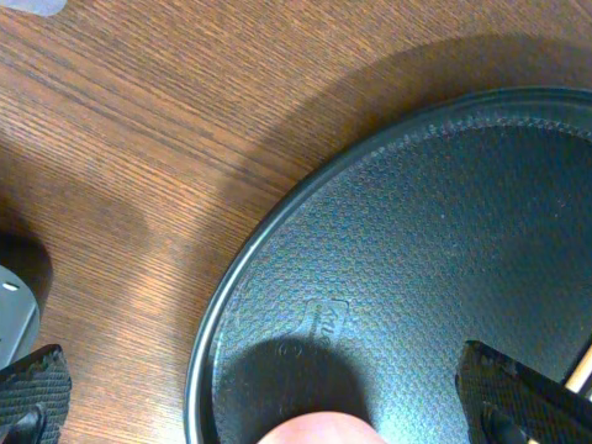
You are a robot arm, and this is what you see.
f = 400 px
[request] the depth at the surface at (438, 19)?
[reply] Depth: 20.5 cm.
[request] Please tell me the depth of the surface at (453, 387) as seen from the camera.
[reply] Approximately 28.4 cm.
[request] How far away from the viewer does the surface at (57, 337) sit?
[reply] About 21.1 cm.
